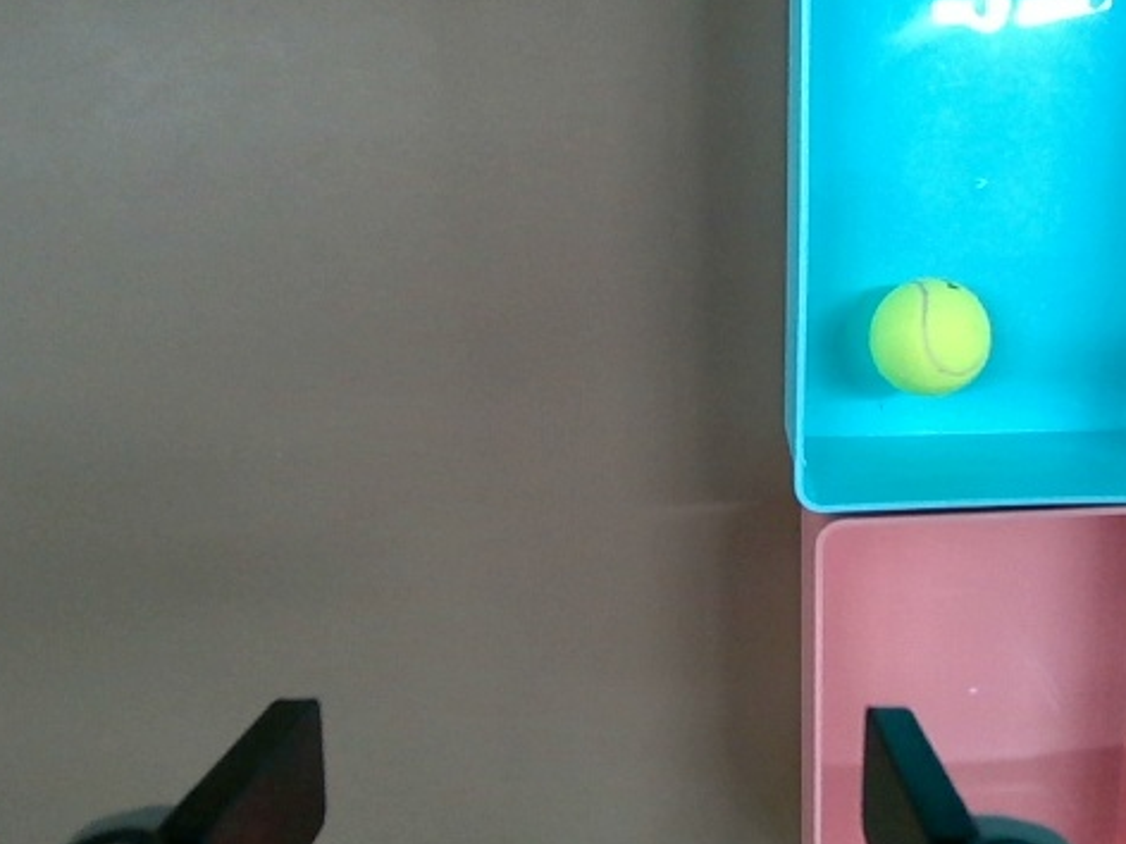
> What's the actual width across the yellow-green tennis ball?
I'd estimate 6.4 cm.
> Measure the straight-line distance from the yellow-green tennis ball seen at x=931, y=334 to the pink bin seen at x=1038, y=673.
roughly 26.2 cm
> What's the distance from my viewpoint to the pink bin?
Somewhere near 60.2 cm.
